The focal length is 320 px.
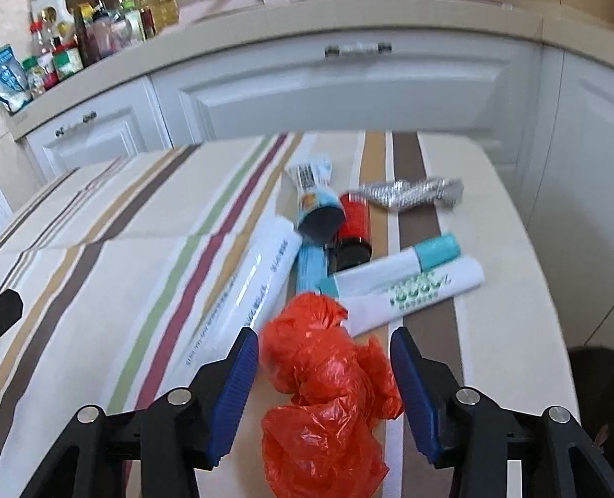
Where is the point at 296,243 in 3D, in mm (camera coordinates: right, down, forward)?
(-7, -4, 197)

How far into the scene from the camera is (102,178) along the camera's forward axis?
422 millimetres

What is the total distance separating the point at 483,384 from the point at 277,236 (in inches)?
5.47

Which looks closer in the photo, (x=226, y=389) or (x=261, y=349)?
(x=226, y=389)

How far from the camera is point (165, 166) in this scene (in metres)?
0.388

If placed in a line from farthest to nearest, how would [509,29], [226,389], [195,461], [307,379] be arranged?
[509,29]
[307,379]
[226,389]
[195,461]

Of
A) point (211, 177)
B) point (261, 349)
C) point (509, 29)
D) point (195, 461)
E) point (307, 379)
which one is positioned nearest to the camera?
point (195, 461)

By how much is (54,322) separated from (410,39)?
0.644 m

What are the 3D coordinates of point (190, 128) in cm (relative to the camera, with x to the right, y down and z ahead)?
(-23.3, -23.9, 58.3)

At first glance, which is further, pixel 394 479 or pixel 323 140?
pixel 323 140

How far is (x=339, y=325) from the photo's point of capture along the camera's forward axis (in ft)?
0.418

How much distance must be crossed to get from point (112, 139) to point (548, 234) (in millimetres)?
992

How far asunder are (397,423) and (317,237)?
0.118 meters

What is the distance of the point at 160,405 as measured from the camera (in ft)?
0.233

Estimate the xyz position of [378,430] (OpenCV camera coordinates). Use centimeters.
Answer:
(3.0, 7.9, 12.2)

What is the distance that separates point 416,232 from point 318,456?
0.168 m

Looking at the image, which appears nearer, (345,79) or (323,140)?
(323,140)

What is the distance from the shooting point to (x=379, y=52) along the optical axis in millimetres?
474

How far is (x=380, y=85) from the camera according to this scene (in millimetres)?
536

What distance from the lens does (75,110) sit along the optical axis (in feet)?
1.646

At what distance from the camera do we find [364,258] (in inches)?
7.16

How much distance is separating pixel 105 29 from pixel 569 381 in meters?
0.891

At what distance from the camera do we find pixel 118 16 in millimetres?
538
